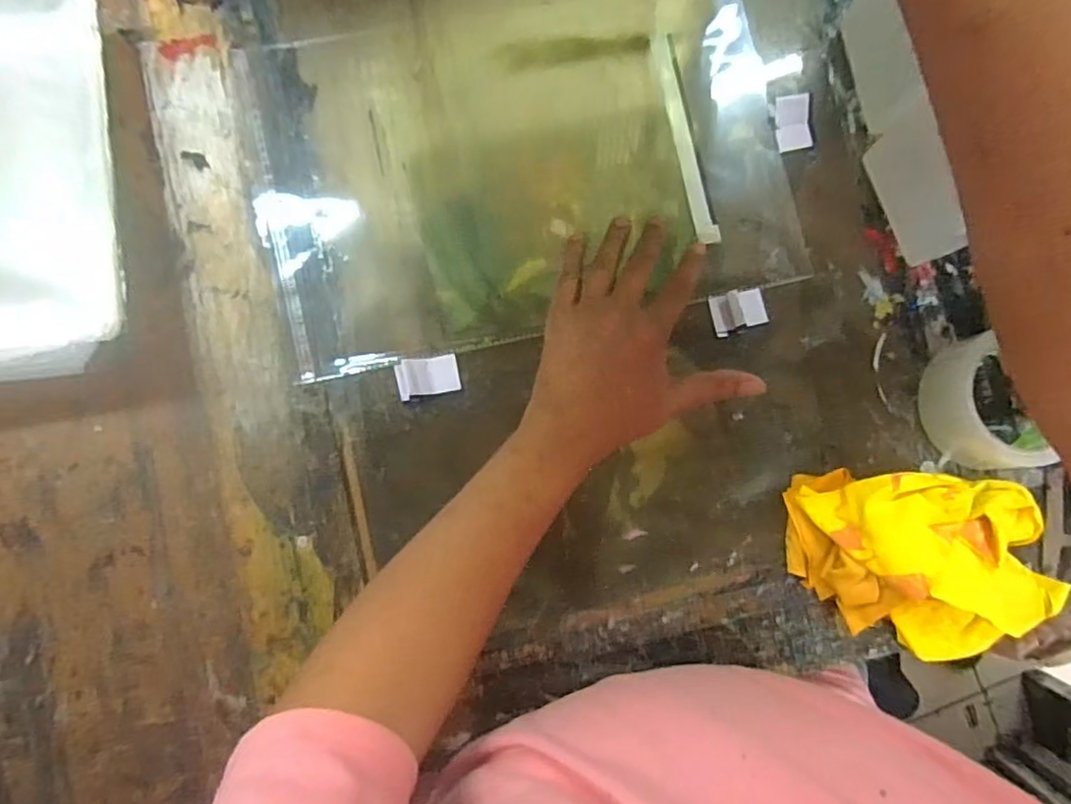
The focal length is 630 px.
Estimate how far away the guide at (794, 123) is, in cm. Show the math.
Edge pixels: (790, 94), (795, 152)
True span ≈ 4.4 cm
Span in the image = sqrt((795 - 790)^2 + (152 - 94)^2) = 58 px
Depth = focal length * true span / span in the image = 630 * 4.4 / 58 = 47.8 cm
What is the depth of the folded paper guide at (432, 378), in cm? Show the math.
Edge pixels: (395, 383), (459, 370)
True span ≈ 4.6 cm
Span in the image = sqrt((459 - 395)^2 + (383 - 370)^2) = 65 px
Depth = focal length * true span / span in the image = 630 * 4.6 / 65 = 44.6 cm
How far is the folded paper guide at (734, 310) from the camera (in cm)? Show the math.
Edge pixels: (710, 317), (765, 303)
True span ≈ 4.2 cm
Span in the image = sqrt((765 - 710)^2 + (317 - 303)^2) = 57 px
Depth = focal length * true span / span in the image = 630 * 4.2 / 57 = 46.4 cm
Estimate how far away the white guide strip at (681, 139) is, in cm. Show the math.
Edge pixels: (656, 34), (710, 246)
True span ≈ 16.4 cm
Span in the image = sqrt((710 - 656)^2 + (246 - 34)^2) = 219 px
Depth = focal length * true span / span in the image = 630 * 16.4 / 219 = 47.2 cm
